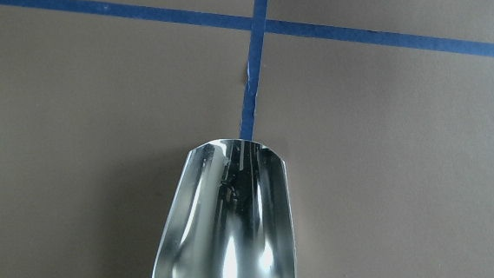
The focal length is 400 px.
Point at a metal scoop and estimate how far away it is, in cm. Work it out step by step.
Location: (224, 272)
Opposite edges: (162, 237), (294, 262)
Size in pixels = √((294 − 162)² + (262 − 237)²) = 134 px
Actual size ≈ 9.5 cm
Distance = focal length × actual size ÷ size in pixels = 400 × 9.5 ÷ 134 = 28.4 cm
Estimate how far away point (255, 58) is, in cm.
30.8
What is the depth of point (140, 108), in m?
0.309
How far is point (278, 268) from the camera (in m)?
0.285
